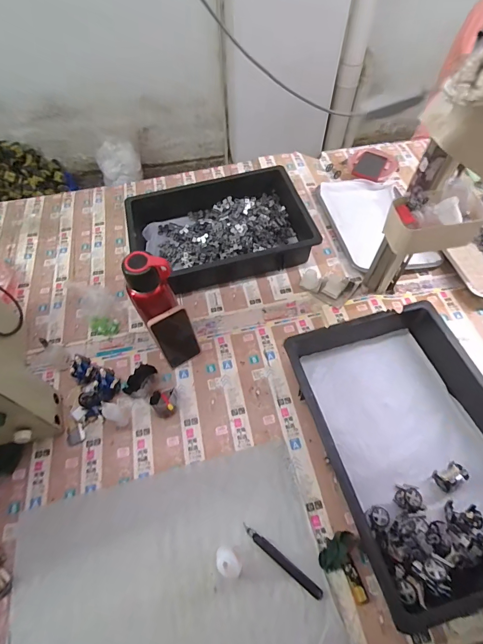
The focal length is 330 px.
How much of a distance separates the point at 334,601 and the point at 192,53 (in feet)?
6.82

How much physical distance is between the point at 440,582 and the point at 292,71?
1988 millimetres

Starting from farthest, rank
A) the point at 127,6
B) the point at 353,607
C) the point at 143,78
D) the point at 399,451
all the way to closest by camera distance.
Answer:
the point at 143,78
the point at 127,6
the point at 399,451
the point at 353,607

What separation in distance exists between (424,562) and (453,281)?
2.066ft

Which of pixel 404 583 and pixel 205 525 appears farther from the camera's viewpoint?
pixel 205 525

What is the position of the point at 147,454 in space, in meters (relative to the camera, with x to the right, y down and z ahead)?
(-0.177, 0.250, 0.629)

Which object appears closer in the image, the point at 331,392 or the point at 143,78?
the point at 331,392

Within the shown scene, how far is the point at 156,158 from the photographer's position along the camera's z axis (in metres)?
1.97

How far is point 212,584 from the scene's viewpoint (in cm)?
51.5

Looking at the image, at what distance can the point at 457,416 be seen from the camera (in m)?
0.62

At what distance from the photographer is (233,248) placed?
0.83m

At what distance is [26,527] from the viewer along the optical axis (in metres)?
0.57

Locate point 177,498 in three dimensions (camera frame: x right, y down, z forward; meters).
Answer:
(-0.113, 0.312, 0.589)

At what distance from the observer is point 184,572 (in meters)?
0.53

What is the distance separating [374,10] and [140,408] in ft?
6.36

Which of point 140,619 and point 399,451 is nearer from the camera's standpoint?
point 140,619

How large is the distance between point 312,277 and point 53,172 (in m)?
1.71

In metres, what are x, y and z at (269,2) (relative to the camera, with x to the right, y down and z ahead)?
(0.120, -1.382, 1.439)

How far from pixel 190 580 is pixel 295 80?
6.611ft

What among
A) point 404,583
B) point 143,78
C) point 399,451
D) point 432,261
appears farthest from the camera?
point 143,78

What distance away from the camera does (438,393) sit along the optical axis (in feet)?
2.12

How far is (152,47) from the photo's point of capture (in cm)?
160.6

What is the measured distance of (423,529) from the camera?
484 mm
